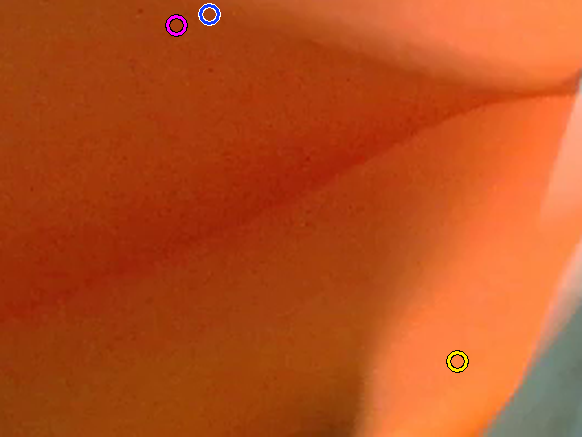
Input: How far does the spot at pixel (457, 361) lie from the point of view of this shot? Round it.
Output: 4 inches
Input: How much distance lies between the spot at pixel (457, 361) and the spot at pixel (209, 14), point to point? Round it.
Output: 2 inches
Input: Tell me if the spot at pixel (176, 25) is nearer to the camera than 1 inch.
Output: No
